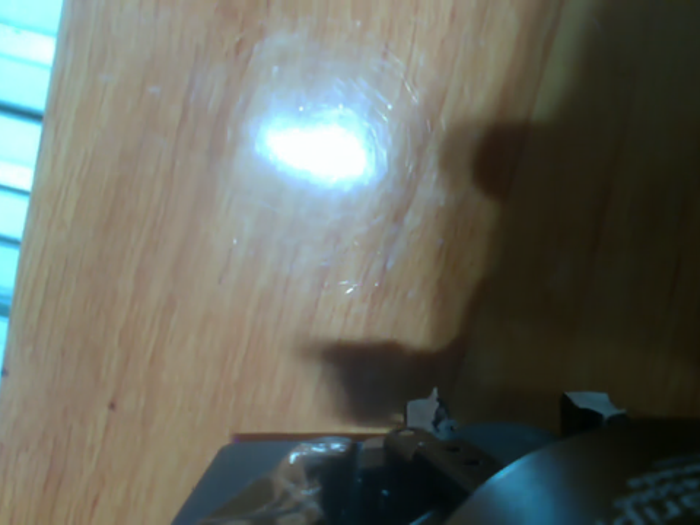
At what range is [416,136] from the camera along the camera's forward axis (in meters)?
0.231

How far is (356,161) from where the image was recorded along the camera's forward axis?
234mm

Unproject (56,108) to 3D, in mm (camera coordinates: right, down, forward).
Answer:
(-102, -53, 237)

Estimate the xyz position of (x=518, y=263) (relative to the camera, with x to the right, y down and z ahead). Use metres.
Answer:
(0.061, 0.000, 0.236)

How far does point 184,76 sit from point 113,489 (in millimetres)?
156

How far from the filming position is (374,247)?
23.8 cm

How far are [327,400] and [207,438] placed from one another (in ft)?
0.155

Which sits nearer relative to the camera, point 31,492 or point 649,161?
point 649,161

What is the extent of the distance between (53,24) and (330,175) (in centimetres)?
10.8

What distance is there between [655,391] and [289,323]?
0.138 meters

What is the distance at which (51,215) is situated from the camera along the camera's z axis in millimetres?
243

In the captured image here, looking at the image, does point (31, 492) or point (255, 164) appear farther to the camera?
point (31, 492)

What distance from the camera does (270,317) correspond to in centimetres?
24.4

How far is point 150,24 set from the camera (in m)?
0.231

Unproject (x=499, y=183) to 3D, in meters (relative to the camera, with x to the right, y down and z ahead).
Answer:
(0.053, -0.028, 0.232)

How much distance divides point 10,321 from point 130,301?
0.146 feet

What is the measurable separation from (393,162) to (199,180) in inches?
2.71

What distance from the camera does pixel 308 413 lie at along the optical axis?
9.78 inches

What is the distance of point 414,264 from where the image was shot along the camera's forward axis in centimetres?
23.8

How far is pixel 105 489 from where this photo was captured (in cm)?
25.8
